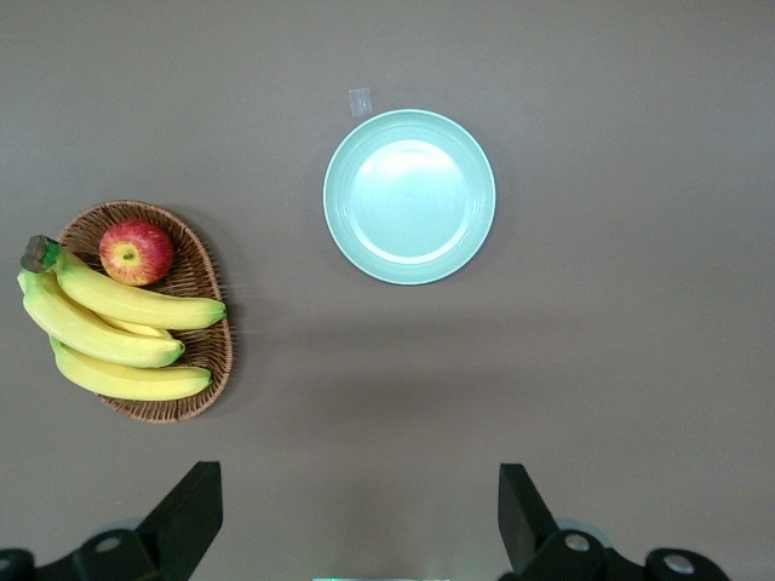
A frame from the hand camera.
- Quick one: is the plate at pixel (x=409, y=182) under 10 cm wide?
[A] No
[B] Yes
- A
